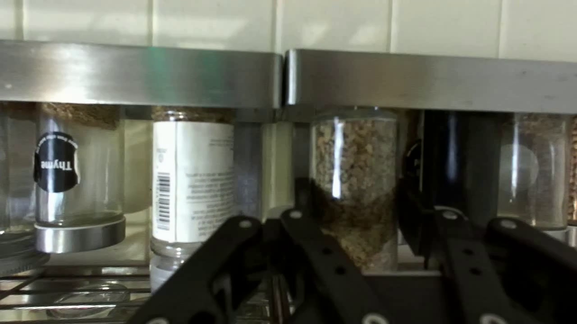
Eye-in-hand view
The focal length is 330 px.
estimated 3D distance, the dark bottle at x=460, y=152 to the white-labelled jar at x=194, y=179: 0.143m
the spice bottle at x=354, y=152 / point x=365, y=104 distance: 0.025m
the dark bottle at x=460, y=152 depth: 0.183m
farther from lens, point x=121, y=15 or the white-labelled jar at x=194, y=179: point x=121, y=15
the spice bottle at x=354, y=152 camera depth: 0.140m
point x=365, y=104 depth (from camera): 0.150m
